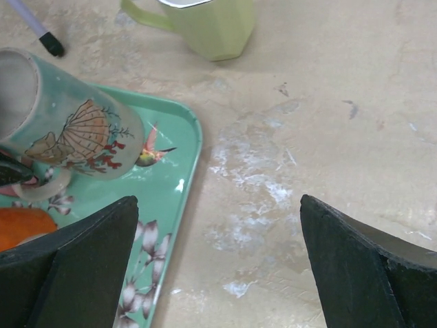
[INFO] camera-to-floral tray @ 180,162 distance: 32.1 centimetres
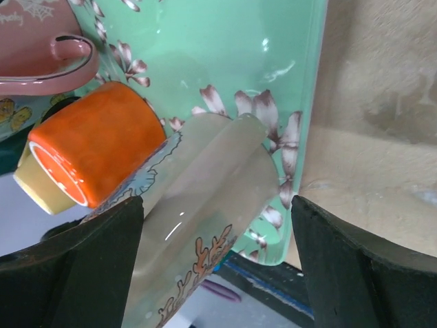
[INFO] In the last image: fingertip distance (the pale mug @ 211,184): 2.7 centimetres
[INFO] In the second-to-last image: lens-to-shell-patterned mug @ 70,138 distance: 24.0 centimetres
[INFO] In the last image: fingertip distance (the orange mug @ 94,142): 13.3 centimetres
